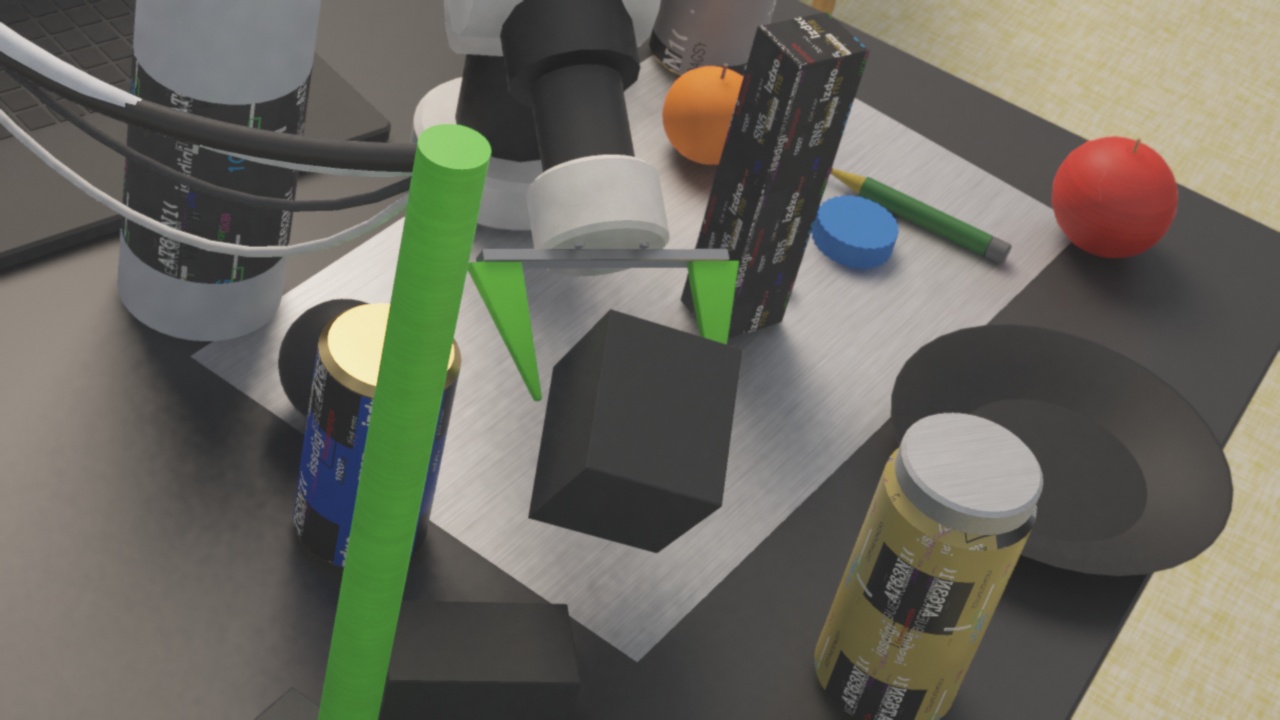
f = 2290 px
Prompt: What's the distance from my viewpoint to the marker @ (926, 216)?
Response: 4.6 ft.

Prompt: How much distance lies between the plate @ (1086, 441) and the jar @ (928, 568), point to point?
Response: It comes to 1.0 ft.

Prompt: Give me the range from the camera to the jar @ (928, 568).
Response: Somewhere near 3.4 ft.

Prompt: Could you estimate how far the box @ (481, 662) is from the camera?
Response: Depth: 3.4 ft.

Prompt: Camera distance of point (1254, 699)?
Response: Roughly 7.5 ft from the viewpoint.

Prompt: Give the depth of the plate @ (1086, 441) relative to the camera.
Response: 4.2 ft.

